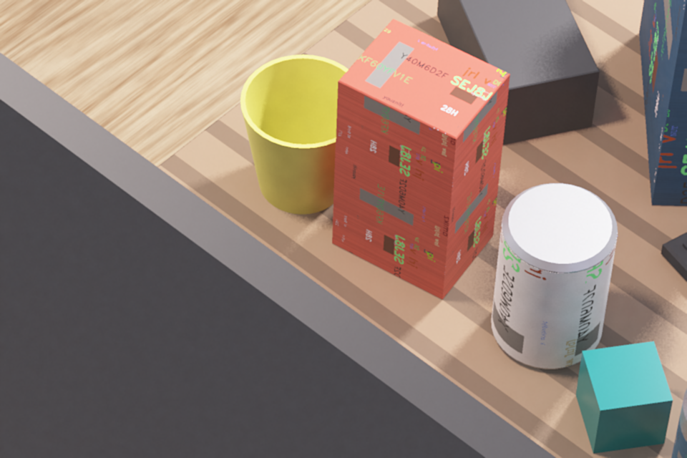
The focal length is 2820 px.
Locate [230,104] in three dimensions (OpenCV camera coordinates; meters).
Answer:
(-0.114, -0.125, 2.829)

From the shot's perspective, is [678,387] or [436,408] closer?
[436,408]

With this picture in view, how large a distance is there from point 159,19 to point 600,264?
46.98 inches

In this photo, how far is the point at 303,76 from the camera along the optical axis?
193.1 cm

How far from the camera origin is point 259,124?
76.13 inches

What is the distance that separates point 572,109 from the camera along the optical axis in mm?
1977

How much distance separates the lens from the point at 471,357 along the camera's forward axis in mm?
1865

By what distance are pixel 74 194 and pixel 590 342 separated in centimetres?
63.8

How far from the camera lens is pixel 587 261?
1.780 m

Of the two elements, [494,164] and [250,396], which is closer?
[250,396]

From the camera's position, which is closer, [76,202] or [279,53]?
[76,202]

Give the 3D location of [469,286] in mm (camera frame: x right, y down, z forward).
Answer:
(85, 39, 1904)

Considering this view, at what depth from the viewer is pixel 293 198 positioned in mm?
1923

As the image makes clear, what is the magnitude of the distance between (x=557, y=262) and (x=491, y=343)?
0.116 meters

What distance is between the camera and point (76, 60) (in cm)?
286.2

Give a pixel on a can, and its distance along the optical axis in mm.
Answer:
(553, 275), 1780 mm

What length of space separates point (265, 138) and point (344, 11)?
1.057m

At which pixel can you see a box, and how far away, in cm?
[418,157], 180.4 cm

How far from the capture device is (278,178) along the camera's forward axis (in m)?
1.908
